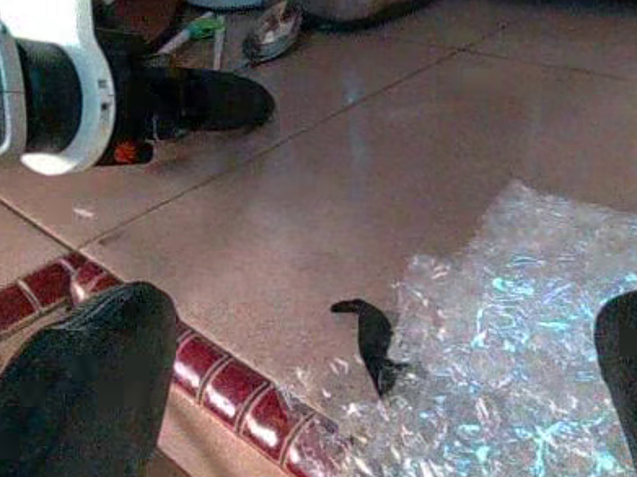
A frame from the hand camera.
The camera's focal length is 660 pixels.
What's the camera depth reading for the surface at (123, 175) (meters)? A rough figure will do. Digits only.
0.34
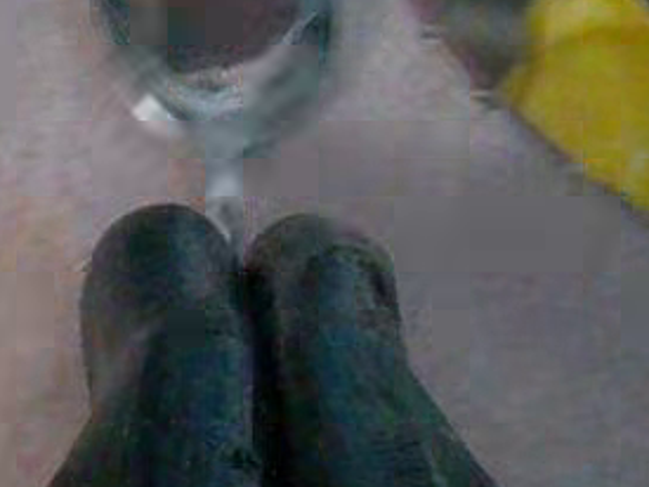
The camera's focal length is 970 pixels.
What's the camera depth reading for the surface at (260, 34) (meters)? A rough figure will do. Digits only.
0.14
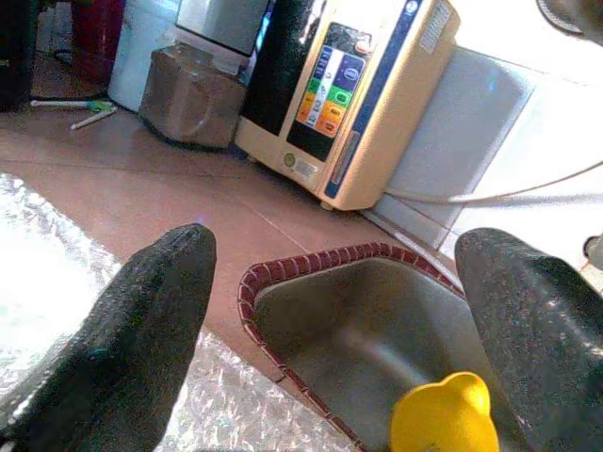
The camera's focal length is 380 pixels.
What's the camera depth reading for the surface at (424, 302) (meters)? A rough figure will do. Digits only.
0.49
